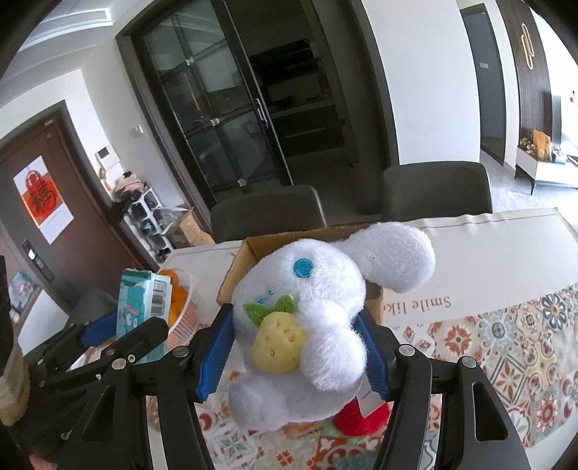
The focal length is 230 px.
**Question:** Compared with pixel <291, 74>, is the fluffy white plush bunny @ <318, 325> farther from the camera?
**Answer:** No

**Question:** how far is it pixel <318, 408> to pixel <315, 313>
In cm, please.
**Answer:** They're about 4 cm apart.

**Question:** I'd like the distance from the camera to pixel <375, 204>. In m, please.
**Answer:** About 1.71 m.

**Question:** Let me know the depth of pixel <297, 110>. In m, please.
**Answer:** About 2.77 m.

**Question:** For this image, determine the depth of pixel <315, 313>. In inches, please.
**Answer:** Around 3 in.

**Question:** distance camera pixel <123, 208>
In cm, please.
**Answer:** Somewhere near 150 cm.

